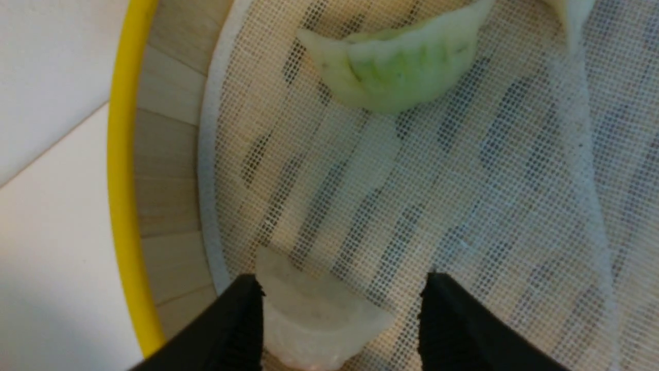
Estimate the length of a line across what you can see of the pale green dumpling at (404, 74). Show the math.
Physical size ≈ 2.3 cm
Edge pixels: (397, 28), (410, 108)
Size in pixels = √((410 − 397)² + (108 − 28)²) = 81 px
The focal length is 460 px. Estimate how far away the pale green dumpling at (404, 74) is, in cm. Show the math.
Depth = focal length × physical size / size in pixels = 460 × 2.3 / 81 = 13.1 cm
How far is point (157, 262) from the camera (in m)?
0.129
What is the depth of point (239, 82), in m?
0.153
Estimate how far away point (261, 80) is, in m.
0.152
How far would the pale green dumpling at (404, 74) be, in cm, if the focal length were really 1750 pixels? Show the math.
Depth = focal length × physical size / size in pixels = 1750 × 2.3 / 81 = 49.7 cm
